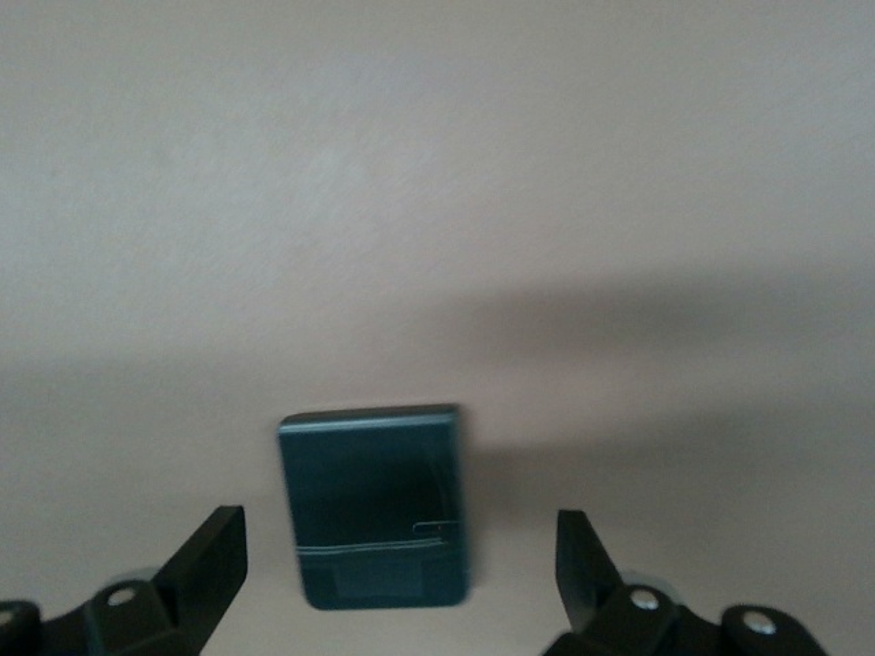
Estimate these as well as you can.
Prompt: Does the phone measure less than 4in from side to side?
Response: yes

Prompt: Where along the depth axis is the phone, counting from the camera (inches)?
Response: 8.3in

